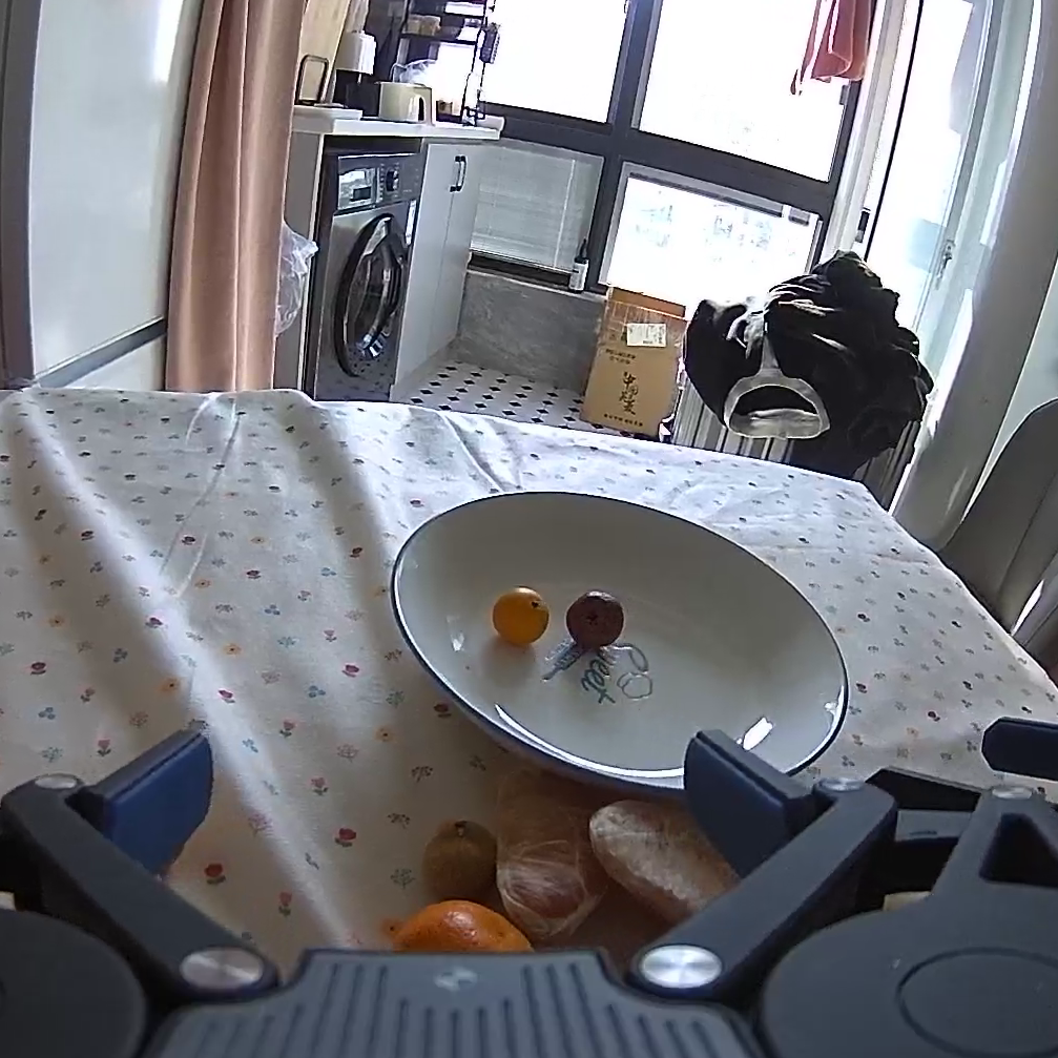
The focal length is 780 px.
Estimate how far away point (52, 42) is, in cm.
70.3
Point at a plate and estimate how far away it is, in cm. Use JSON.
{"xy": [724, 695], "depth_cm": 34.6}
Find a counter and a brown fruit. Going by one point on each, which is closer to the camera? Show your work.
Counter: pixel (62, 610), depth ≈ 32.4 cm
Brown fruit: pixel (461, 859), depth ≈ 23.2 cm
Comparison: 23.2 < 32.4
Closer: brown fruit
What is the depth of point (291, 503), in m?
0.44
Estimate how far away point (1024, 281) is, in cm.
101.4
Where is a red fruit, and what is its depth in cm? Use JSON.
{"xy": [595, 618], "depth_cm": 35.1}
